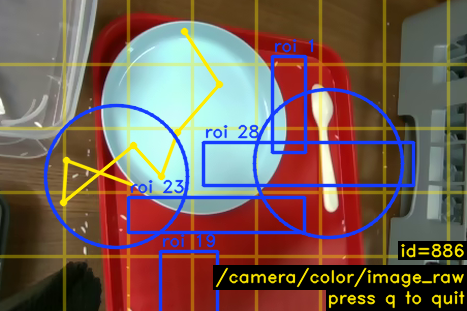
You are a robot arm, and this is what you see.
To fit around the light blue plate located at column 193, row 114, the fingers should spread 183 mm.
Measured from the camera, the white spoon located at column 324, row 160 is 412 mm away.
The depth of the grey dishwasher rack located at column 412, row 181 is 474 mm.
